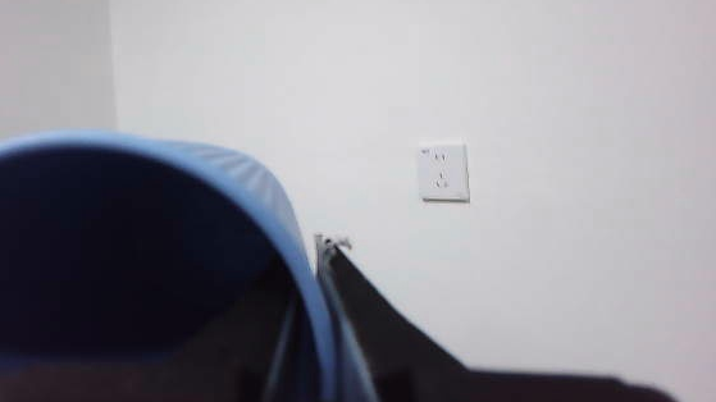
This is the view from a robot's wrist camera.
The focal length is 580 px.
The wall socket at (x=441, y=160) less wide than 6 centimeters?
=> no
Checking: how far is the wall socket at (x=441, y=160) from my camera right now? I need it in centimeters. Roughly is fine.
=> 92 centimeters
